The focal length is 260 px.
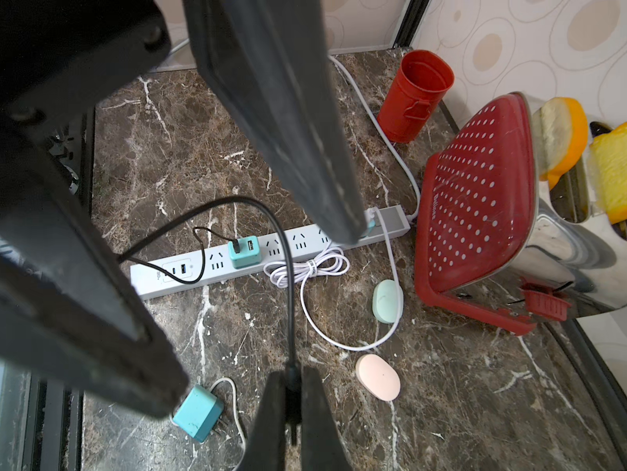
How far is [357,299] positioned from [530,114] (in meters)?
0.306

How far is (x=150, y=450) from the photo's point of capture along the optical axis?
0.307 m

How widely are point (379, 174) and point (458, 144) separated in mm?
133

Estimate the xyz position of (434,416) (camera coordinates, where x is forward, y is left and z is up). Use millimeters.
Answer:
(376, -164, -231)

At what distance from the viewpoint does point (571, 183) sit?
31.3 cm

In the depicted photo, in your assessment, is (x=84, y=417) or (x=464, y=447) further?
(x=464, y=447)

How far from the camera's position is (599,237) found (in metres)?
0.282

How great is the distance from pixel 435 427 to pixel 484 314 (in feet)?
0.531

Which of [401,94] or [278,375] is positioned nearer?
[278,375]

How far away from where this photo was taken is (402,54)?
0.658 m

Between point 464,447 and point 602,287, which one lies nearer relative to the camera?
point 602,287

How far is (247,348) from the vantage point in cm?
36.6

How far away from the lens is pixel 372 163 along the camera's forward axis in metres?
0.521

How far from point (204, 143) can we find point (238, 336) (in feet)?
1.084

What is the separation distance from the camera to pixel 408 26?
0.671m

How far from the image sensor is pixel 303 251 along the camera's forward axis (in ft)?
1.310

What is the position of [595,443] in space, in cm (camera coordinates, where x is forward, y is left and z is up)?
(39.8, -38.9, -26.9)

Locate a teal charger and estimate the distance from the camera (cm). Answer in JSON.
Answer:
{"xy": [243, 252], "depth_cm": 33.7}

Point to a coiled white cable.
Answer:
(305, 269)
